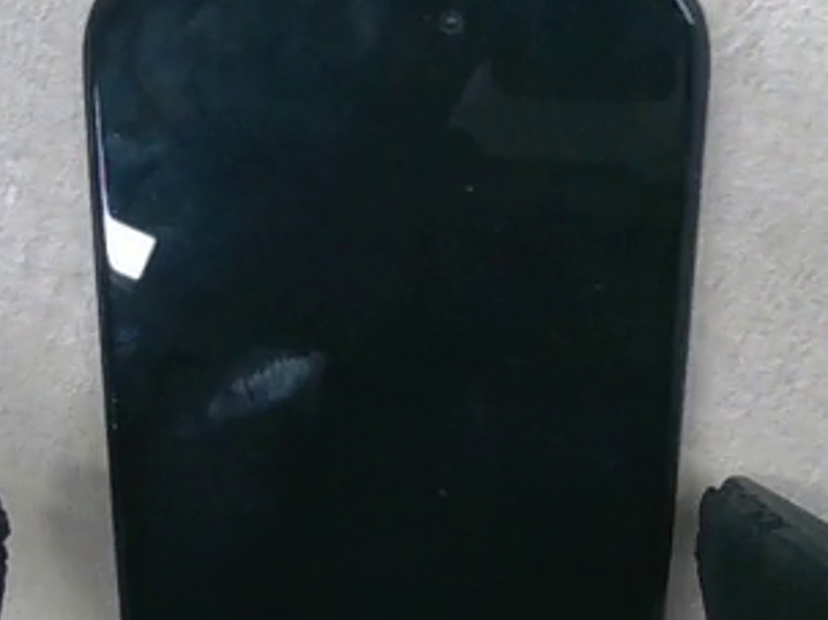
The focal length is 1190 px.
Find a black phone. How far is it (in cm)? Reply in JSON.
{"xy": [403, 118], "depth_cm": 13.5}
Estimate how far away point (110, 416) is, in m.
0.15
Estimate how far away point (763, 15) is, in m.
0.14
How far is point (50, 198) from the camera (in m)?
0.15
